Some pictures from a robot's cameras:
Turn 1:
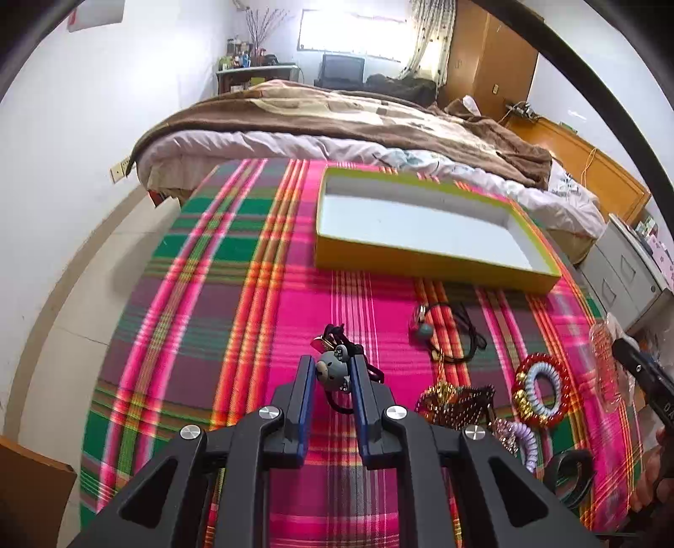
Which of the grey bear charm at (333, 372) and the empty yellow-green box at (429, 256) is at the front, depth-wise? The grey bear charm.
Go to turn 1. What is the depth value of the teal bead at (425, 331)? About 7.0 inches.
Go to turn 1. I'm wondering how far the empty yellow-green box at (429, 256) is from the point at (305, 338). About 4.7 inches.
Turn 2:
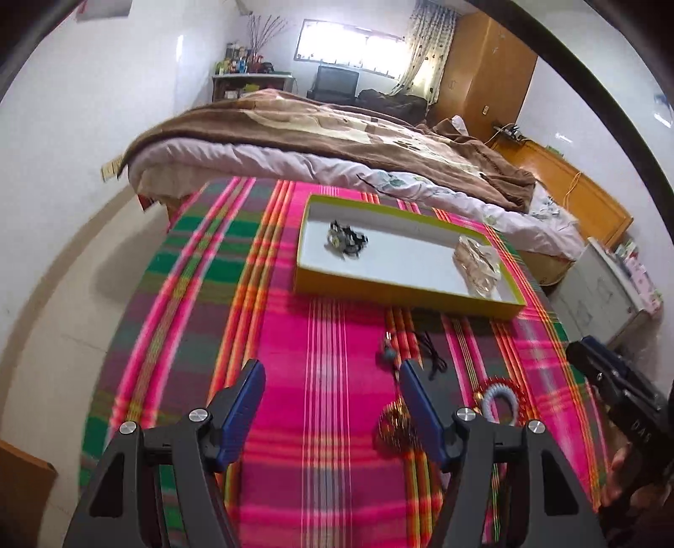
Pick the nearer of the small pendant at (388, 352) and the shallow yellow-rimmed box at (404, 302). The small pendant.
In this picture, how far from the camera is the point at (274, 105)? About 35.9 inches.
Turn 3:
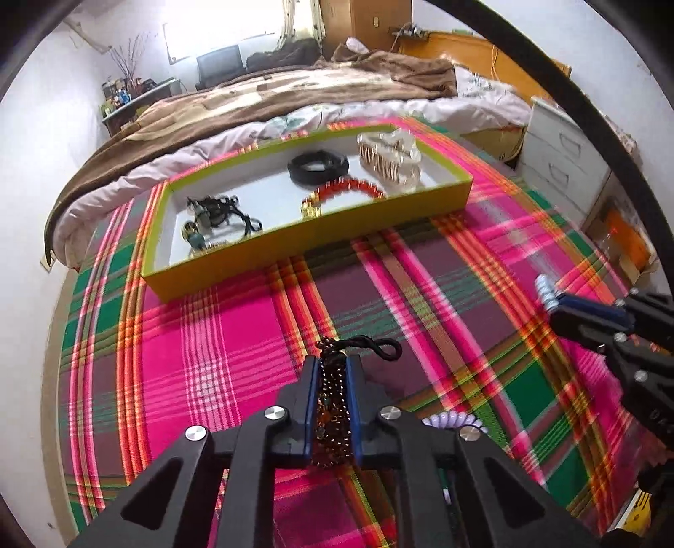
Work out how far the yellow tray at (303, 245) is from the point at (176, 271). About 3.7 inches.
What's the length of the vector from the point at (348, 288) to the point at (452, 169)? About 6.3 inches.
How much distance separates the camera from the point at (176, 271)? About 6.1 inches.
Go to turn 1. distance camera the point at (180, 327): About 6.5 inches.
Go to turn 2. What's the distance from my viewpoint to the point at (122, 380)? About 5.7 inches.
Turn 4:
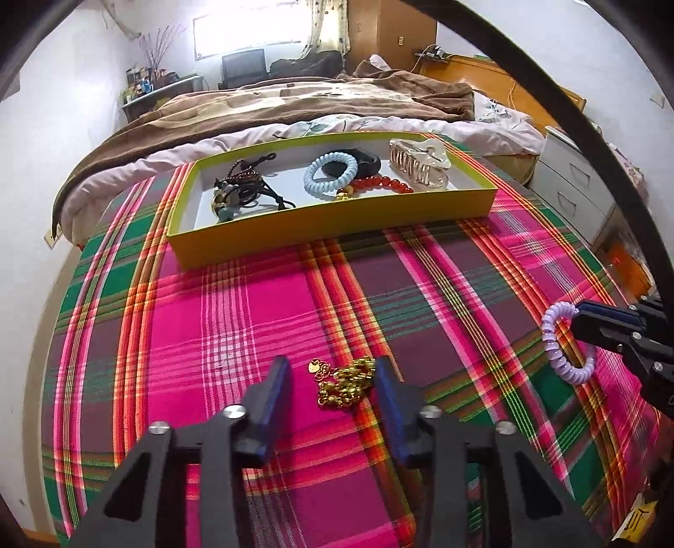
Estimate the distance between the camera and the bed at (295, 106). About 27.5 inches.
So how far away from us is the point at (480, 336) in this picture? About 5.5 inches.
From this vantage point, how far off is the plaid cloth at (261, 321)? About 5.8 inches.
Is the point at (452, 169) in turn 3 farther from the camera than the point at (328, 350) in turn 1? Yep.
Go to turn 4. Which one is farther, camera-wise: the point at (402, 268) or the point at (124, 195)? The point at (124, 195).
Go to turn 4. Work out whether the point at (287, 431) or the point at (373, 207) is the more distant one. The point at (373, 207).
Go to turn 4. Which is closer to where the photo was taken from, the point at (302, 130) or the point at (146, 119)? The point at (302, 130).
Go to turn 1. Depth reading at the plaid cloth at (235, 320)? About 6.9 inches.
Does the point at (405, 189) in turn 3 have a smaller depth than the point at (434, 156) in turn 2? Yep.
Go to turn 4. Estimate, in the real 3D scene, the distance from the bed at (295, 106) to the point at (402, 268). About 32.8 inches.
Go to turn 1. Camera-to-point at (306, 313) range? About 7.4 inches.
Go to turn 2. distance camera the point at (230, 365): About 7.1 inches.
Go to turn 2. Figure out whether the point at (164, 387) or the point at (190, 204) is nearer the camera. The point at (164, 387).
